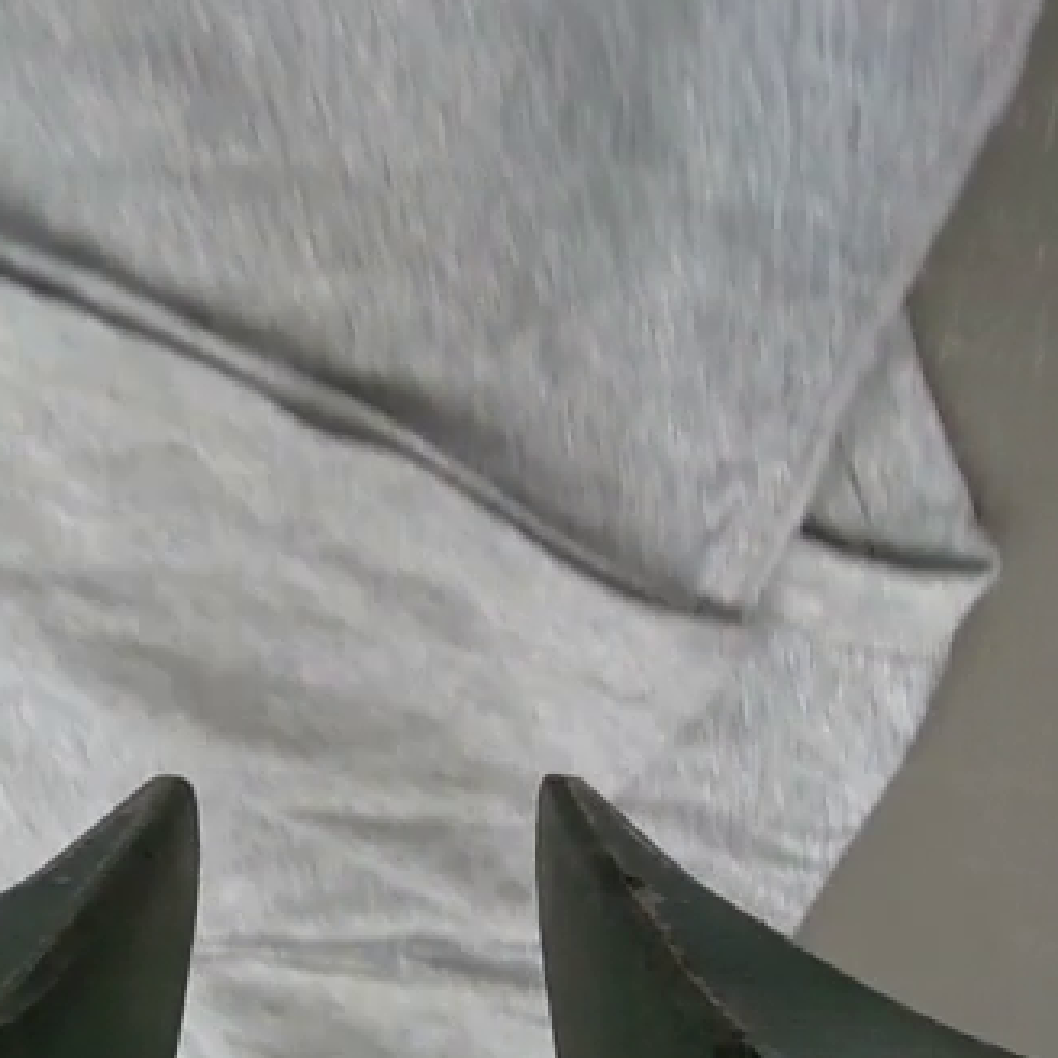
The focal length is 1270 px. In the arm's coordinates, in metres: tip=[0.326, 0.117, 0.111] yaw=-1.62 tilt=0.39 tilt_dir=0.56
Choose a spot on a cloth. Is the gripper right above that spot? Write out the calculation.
Cloth: pixel (20, 327)
Spot straight below the gripper: (491, 476)
Offset right in the image: about -0.086 m
Offset up in the image: about 0.021 m
Image right, in the arm's axes = (cos(yaw), sin(yaw)) = (cos(-1.62), sin(-1.62)) = (-0.049, -0.999)
Image up, in the arm's axes = (-sin(yaw), cos(yaw)) = (0.999, -0.049)
Move = offset right * image right + offset up * image up = -0.086 * (-0.049, -0.999) + 0.021 * (0.999, -0.049) = (0.025, 0.085) m
New position = tip + move = (0.326, 0.117) + (0.025, 0.085) = (0.351, 0.202) m
Distance to move = sqrt(0.025^2 + 0.085^2) = 0.089 m
Lined up (within 0.02 m)? 0.089 >= 0.02, so no
